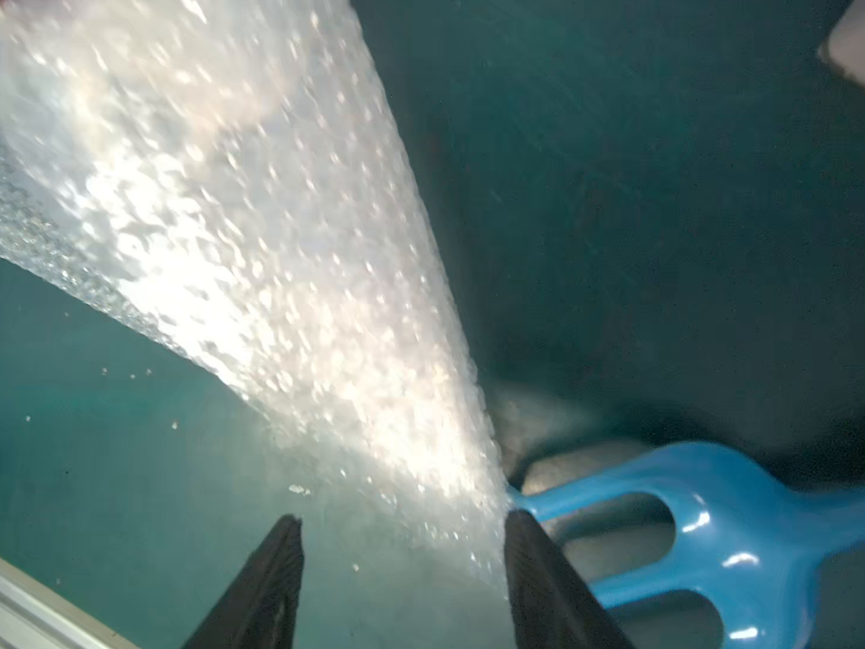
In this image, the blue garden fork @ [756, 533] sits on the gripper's right.
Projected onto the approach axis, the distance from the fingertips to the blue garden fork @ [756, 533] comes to 2 centimeters.
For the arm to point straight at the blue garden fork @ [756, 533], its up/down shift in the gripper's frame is 2 centimeters down.
